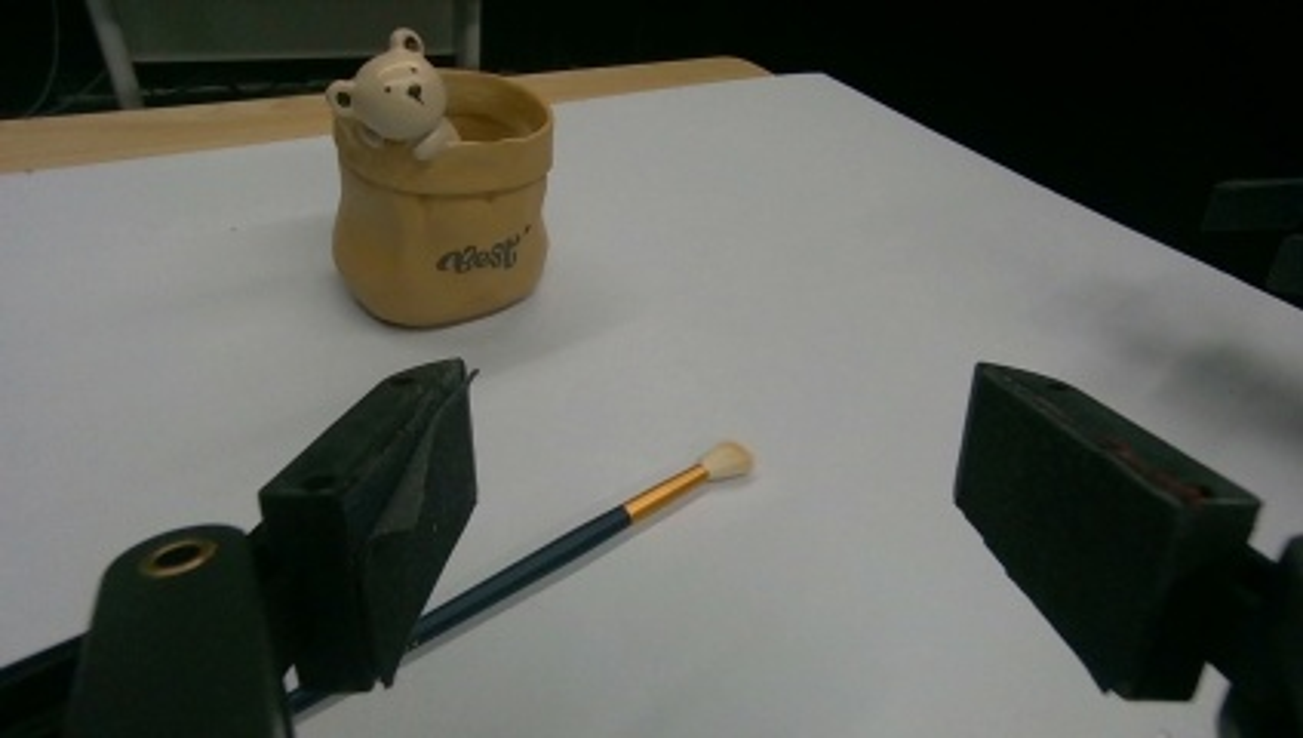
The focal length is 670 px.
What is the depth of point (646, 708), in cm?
17.5
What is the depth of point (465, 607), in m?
0.18
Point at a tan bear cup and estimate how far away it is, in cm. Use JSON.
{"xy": [440, 130], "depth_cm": 21.9}
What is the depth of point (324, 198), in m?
0.32
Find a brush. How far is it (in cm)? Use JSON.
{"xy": [726, 462], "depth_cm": 23.7}
